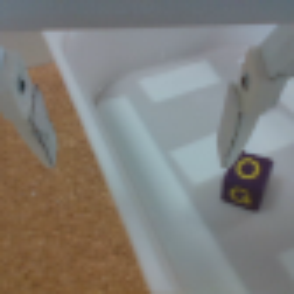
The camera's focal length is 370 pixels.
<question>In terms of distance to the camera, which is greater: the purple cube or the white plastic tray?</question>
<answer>The white plastic tray</answer>
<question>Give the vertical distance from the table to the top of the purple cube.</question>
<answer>0.037 metres</answer>
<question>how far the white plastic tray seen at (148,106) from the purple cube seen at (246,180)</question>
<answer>0.165 metres</answer>
